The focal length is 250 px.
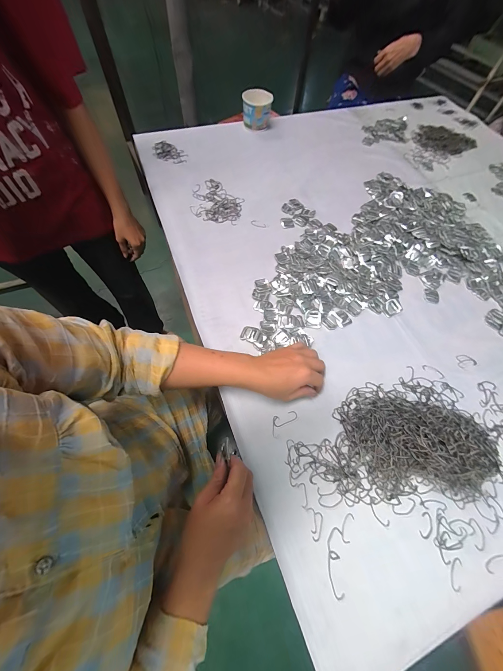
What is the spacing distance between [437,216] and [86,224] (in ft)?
2.888

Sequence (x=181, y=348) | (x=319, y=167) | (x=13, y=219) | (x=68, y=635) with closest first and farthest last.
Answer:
1. (x=68, y=635)
2. (x=181, y=348)
3. (x=13, y=219)
4. (x=319, y=167)

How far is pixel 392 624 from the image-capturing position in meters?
0.314

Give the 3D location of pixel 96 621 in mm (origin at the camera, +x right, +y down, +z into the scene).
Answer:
(-110, 203, 179)

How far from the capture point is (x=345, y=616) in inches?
12.41

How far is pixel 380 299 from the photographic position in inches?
20.88

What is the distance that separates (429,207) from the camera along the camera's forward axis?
26.12 inches

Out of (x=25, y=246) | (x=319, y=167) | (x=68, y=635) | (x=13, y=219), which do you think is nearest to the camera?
(x=68, y=635)

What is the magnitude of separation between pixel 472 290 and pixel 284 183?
522 millimetres

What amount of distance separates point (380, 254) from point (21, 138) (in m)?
0.731

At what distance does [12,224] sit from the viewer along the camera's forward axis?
0.527 m

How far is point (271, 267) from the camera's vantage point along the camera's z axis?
553 mm

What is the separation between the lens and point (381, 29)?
0.942m

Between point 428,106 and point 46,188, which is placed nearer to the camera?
point 46,188

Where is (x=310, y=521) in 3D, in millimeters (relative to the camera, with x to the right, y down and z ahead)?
(84, 264, 358)

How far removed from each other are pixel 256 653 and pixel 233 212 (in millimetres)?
1416

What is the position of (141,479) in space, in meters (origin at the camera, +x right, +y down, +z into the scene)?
(-0.125, 0.164, 0.288)

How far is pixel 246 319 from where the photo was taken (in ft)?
1.629

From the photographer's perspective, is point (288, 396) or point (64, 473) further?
point (288, 396)

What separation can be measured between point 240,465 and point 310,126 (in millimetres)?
1015

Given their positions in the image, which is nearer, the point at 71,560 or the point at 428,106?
the point at 71,560

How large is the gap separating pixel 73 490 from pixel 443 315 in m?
0.657

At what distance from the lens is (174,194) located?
2.117ft
